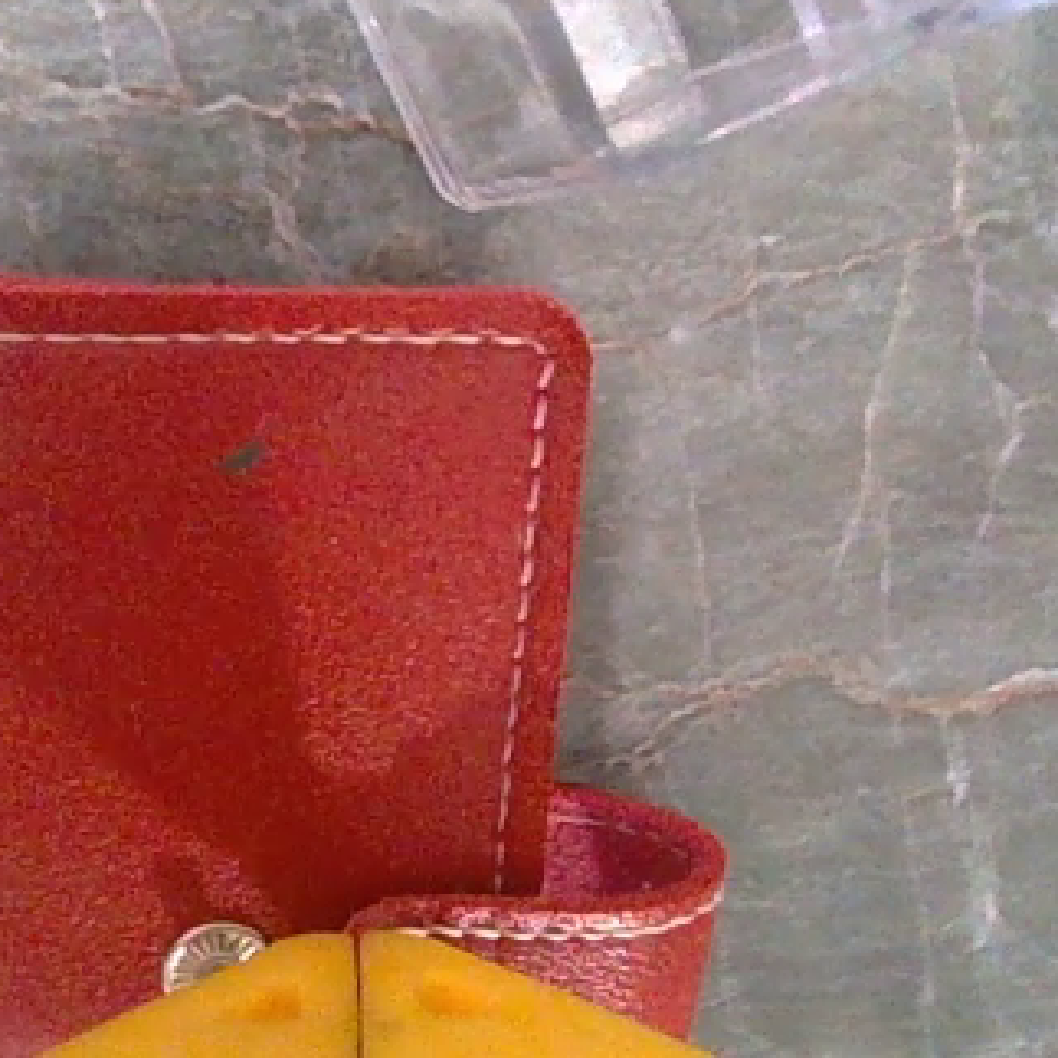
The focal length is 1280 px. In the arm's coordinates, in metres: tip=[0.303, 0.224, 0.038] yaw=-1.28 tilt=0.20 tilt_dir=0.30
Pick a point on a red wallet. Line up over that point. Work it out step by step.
Red wallet: pixel (54, 686)
Going straight down, the gripper lands at: (362, 840)
Offset right in the image: about -0.021 m
Offset up in the image: about 0.023 m
Image right, in the arm's axes = (cos(yaw), sin(yaw)) = (cos(-1.28), sin(-1.28)) = (0.287, -0.958)
Image up, in the arm's axes = (-sin(yaw), cos(yaw)) = (0.958, 0.287)
Move = offset right * image right + offset up * image up = -0.021 * (0.287, -0.958) + 0.023 * (0.958, 0.287) = (0.016, 0.027) m
Goal = tip + move = (0.303, 0.224) + (0.016, 0.027) = (0.319, 0.251) m
Length of the move = sqrt(0.016^2 + 0.027^2) = 0.031 m
Lined up to begin with (within 0.02 m)? 0.031 >= 0.02, so no
